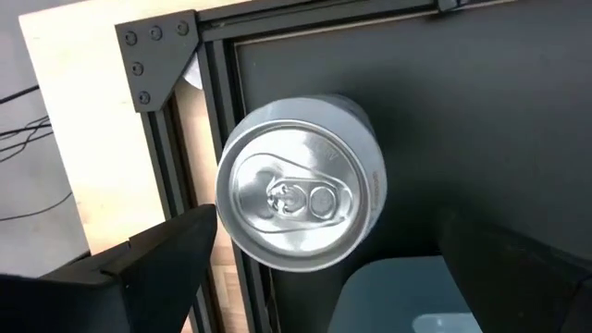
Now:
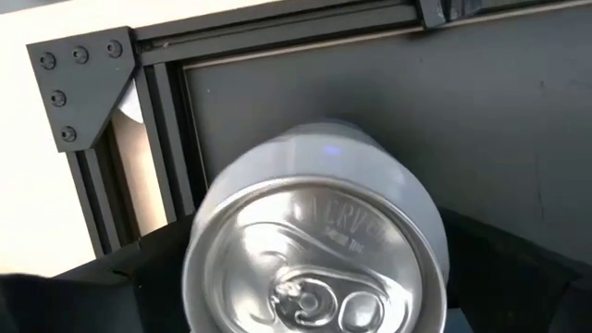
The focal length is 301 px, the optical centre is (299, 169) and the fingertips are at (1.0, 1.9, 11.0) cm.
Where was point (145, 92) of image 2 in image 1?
[205, 64]
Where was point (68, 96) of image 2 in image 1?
[145, 67]
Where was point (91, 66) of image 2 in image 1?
[163, 42]
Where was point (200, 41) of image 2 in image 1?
[250, 22]
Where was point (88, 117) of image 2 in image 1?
[159, 84]
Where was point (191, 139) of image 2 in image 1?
[239, 104]
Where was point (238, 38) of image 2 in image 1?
[280, 19]
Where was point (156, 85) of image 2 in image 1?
[214, 58]
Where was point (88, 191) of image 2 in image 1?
[156, 144]
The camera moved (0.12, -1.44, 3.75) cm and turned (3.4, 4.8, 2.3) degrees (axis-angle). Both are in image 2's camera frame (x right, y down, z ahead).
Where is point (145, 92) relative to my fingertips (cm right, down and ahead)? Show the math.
Match in image 1: (205, 64)
Lens distortion: small
With the camera's turn undone = (205, 64) rotated by (-3.4, -4.8, -2.3) degrees = (175, 85)
Parallax in x = 175 - 145 = 30 px
Pixels from centre = 175 - 299 = -124 px
Depth = (focal length × move right - pixels from centre × move ahead) / parallax = (301 × 0.12 - (-124) × 3.75) / 30 = (36.12 - (-465)) / 30 = 501.12 / 30 = 16.7 cm
Right of the camera = (x - centre x) × depth / focal length = (145 - 299) × 16.7 / 301 = -8.5 cm
Down from the camera = (y - centre y) × depth / focal length = (92 - 169) × 16.7 / 301 = -4.3 cm
Offset = (right, down, depth) - fingertips = (-8.5, -4.3, 16.7) - (1.0, 1.9, 11.0) = (-9.5, -6.2, 5.7) cm
Between the fingers? no
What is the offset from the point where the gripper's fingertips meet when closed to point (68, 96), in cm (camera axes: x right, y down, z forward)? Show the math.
Match in image 1: (145, 67)
Lens distortion: small
With the camera's turn undone = (145, 67) rotated by (-3.4, -4.8, -2.3) degrees = (111, 89)
Parallax in x = 111 - 68 = 43 px
Pixels from centre = 111 - 299 = -188 px
Depth = (focal length × move right - pixels from centre × move ahead) / parallax = (301 × 0.12 - (-188) × 3.75) / 43 = (36.12 - (-705)) / 43 = 741.12 / 43 = 17.2 cm
Right of the camera ≈ -13.4 cm
Down from the camera ≈ -4.2 cm
Offset = (right, down, depth) - fingertips = (-13.4, -4.2, 17.2) - (1.0, 1.9, 11.0) = (-14.4, -6.1, 6.2) cm
Between the fingers? no
